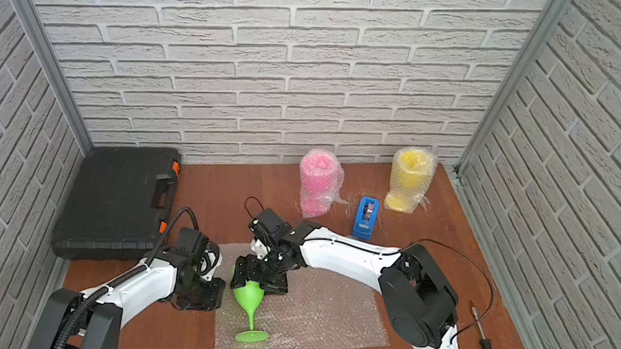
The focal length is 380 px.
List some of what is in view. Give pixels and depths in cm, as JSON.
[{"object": "yellow plastic wine glass", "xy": [409, 177], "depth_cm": 99.2}, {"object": "black plastic tool case", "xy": [115, 206], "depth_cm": 103.0}]
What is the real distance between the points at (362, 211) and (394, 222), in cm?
10.8
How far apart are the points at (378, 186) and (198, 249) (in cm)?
64.9
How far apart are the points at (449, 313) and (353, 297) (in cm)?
38.7
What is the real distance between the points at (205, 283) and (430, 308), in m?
0.438
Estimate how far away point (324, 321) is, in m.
0.909
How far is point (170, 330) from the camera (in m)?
0.899
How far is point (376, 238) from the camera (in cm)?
105.4
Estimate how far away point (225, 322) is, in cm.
89.0
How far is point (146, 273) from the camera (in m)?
0.599
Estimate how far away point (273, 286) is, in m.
0.848
